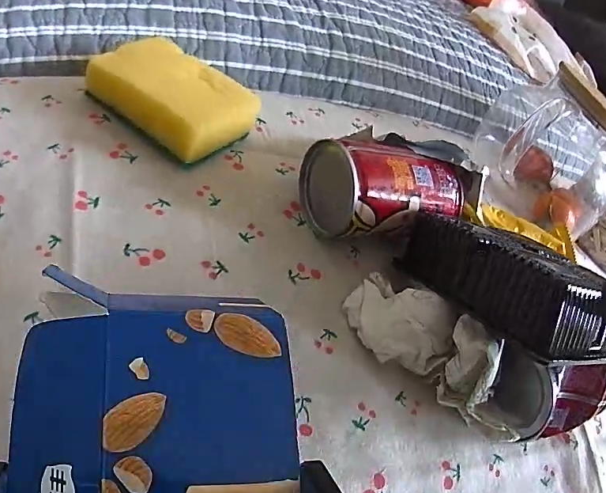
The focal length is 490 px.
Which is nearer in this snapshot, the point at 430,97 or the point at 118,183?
the point at 118,183

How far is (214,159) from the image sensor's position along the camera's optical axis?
0.266 m

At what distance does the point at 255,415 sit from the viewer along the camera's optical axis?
0.109 meters

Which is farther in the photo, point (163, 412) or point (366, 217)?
point (366, 217)

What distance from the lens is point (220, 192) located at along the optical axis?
251 mm

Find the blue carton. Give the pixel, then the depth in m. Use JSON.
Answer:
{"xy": [152, 491], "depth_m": 0.091}

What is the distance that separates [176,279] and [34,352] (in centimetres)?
10.6

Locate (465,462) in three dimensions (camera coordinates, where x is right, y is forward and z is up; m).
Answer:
(0.084, 0.208, -0.096)

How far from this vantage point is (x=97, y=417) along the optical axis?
95mm

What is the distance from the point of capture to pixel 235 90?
0.266 meters

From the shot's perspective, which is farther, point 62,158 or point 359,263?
point 359,263

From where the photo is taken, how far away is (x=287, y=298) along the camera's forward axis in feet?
0.733

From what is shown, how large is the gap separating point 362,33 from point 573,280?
0.895ft

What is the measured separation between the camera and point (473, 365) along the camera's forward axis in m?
0.199

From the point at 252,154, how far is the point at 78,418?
0.689 ft

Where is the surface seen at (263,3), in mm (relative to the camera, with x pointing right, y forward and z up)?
(-17, 345, 189)

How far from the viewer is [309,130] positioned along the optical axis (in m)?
0.319

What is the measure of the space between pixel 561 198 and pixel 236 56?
0.279 meters
